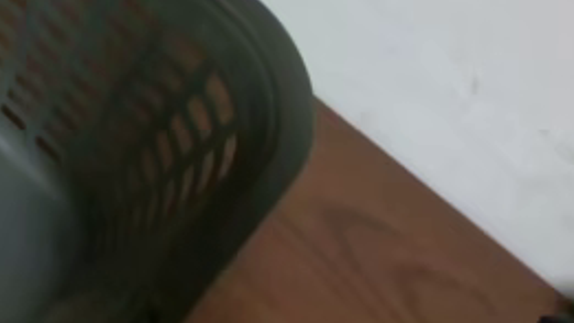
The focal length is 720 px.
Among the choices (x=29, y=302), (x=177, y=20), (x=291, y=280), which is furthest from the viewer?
(x=291, y=280)

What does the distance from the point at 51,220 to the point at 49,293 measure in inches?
2.15

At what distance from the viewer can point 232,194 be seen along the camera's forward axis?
33.3 centimetres

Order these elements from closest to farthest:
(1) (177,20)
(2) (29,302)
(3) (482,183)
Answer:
(1) (177,20) < (2) (29,302) < (3) (482,183)

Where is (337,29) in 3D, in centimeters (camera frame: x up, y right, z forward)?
(12.0, 4.3, 65.4)

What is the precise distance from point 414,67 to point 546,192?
0.539 feet

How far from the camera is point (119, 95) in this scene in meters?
0.43

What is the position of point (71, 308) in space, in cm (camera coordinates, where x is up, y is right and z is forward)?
(-9.0, -13.2, 43.0)

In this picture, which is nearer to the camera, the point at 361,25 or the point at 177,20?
the point at 177,20

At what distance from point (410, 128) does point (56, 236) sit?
0.35 meters

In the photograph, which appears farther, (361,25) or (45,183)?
(361,25)

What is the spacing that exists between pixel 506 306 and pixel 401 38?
11.39 inches

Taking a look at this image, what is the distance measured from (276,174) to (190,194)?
0.244ft

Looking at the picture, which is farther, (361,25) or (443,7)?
(361,25)

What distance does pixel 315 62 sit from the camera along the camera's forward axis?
0.69 metres

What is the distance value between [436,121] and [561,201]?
0.13 m

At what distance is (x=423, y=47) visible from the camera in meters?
0.63

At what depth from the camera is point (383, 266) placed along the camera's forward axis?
0.69m

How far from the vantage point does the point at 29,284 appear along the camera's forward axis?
0.49 meters

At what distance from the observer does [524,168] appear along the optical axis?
0.67 metres

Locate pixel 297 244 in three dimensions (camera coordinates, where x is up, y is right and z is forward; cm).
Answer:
(-7.3, 0.7, 65.3)

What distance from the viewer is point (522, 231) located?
73.3cm

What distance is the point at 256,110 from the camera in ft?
1.16
